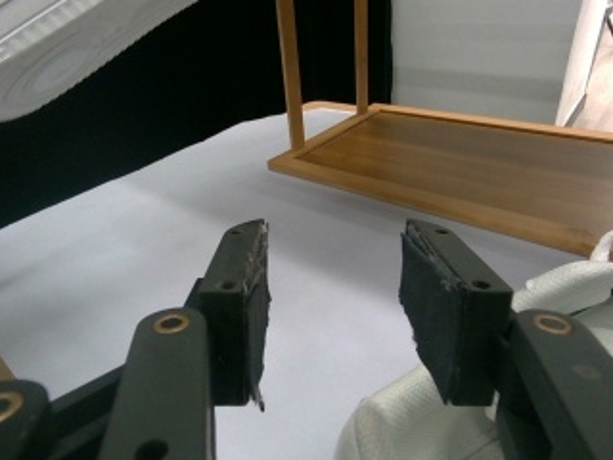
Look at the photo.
1. Check whether the distance from the camera to the surface at (x=165, y=386) is below 0.1 m. True or false?
true
2. How far from the camera would you say the surface at (x=251, y=370) is? Use m. Round it.
0.08
3. Please estimate how far the surface at (x=558, y=138) lies from the surface at (x=380, y=60). Use m. Round it.
1.62
4. What's nearer the camera in this picture, the surface at (x=380, y=60) or the surface at (x=514, y=426)?
surface at (x=514, y=426)
5. Tell which is farther away: the surface at (x=301, y=184) or the surface at (x=129, y=317).
surface at (x=301, y=184)
6. For this image, determine the depth of the surface at (x=558, y=138). Use m. Round it.
0.45
7. What's the 3D distance the surface at (x=514, y=426) to the surface at (x=251, y=370)? Use m. Round it.
0.05
